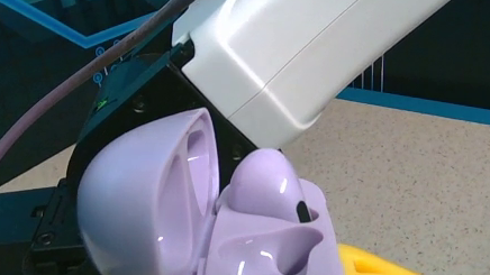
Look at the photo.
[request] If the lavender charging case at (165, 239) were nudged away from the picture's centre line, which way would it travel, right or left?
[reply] left
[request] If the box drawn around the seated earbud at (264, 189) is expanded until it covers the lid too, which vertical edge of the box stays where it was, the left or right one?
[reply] right
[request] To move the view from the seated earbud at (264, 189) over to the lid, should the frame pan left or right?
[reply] left
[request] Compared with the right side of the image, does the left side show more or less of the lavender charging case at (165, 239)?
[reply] more
